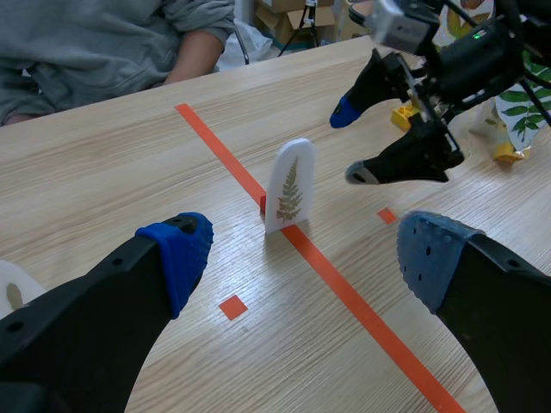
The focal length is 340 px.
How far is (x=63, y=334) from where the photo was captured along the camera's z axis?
66 mm

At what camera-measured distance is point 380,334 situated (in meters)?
0.317

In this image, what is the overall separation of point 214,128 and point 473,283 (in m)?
0.454

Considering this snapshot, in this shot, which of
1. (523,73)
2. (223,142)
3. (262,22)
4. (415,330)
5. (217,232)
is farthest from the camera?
(262,22)

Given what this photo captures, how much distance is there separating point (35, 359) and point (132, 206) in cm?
35.2

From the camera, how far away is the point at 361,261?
36.9 centimetres

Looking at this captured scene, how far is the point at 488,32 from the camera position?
25.7cm

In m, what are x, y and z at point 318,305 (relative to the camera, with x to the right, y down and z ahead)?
(0.039, 0.089, 0.331)

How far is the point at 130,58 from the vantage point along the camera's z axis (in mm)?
669

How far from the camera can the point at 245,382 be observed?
0.918 ft

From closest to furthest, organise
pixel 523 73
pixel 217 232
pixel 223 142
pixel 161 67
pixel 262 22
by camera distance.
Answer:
pixel 523 73
pixel 217 232
pixel 223 142
pixel 161 67
pixel 262 22

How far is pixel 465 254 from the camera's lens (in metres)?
0.091

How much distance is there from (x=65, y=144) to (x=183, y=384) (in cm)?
35.3

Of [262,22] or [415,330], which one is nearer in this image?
[415,330]

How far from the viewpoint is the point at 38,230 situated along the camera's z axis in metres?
0.355

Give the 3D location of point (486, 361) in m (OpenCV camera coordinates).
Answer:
(0.054, 0.039, 0.087)

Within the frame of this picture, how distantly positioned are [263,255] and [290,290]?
49mm

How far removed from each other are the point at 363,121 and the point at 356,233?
0.232 metres

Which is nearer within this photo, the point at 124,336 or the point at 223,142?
the point at 124,336

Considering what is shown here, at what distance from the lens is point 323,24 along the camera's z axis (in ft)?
6.990

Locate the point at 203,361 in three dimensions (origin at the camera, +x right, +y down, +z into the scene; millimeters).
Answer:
(-64, 127, 287)

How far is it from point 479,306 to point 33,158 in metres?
0.500

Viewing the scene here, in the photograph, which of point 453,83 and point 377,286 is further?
point 377,286
